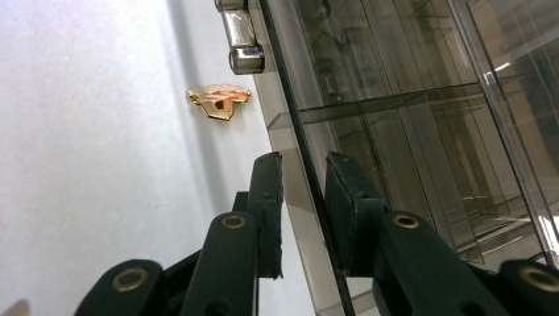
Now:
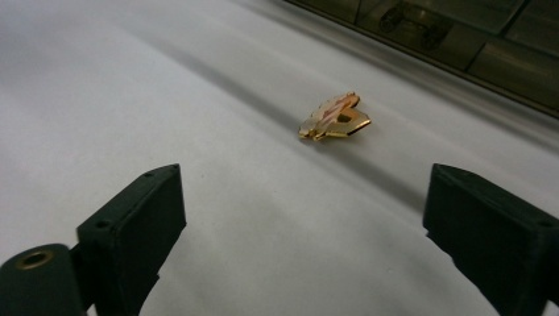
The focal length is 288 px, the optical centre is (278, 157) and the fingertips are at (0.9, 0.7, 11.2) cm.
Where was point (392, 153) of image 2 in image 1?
[234, 149]
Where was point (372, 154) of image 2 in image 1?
[221, 141]
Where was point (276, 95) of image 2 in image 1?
[203, 53]
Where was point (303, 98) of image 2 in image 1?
[219, 70]
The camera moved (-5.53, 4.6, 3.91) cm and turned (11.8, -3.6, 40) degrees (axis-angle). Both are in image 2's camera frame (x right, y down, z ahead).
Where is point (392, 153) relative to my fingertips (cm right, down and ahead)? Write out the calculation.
Match in image 1: (234, 149)
Lens distortion: small
Corrected for the turn = (234, 149) rotated by (-11.8, 3.6, -40) degrees = (276, 229)
Parallax in x = 276 - 392 = -116 px
Pixels from centre = 276 - 278 = -2 px
Depth = (focal length * move right - pixels from centre * move ahead) / parallax = (288 * (-5.53) - (-2) * 3.91) / (-116) = (-1592.64 - (-7.82)) / (-116) = -1584.82 / (-116) = 13.7 cm
Right of the camera = (x - centre x) * depth / focal length = (392 - 278) * 13.7 / 288 = 5.4 cm
Down from the camera = (y - centre y) * depth / focal length = (153 - 157) * 13.7 / 288 = -0.2 cm
Offset = (right, down, depth) - fingertips = (5.4, -0.2, 13.7) - (0.9, 0.7, 11.2) = (4.5, -0.9, 2.5) cm
If I closed now, would that point be between the fingertips? no
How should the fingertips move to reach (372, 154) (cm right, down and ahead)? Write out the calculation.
Match in image 1: (221, 141)
Lens distortion: small
Corrected for the turn = (221, 141) rotated by (-11.8, 3.6, -40) degrees = (260, 231)
Parallax in x = 260 - 372 = -112 px
Pixels from centre = 260 - 278 = -18 px
Depth = (focal length * move right - pixels from centre * move ahead) / parallax = (288 * (-5.53) - (-18) * 3.91) / (-112) = (-1592.64 - (-70.38)) / (-112) = -1522.26 / (-112) = 13.6 cm
Right of the camera = (x - centre x) * depth / focal length = (372 - 278) * 13.6 / 288 = 4.4 cm
Down from the camera = (y - centre y) * depth / focal length = (154 - 157) * 13.6 / 288 = -0.1 cm
Offset = (right, down, depth) - fingertips = (4.4, -0.1, 13.6) - (0.9, 0.7, 11.2) = (3.5, -0.8, 2.4) cm
If I closed now, would that point be between the fingertips? no
